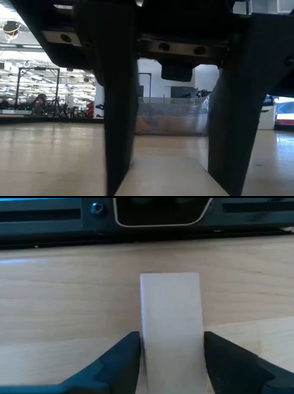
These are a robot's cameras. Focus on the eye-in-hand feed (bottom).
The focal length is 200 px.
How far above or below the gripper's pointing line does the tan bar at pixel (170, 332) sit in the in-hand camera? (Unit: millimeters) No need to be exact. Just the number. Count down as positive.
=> -13
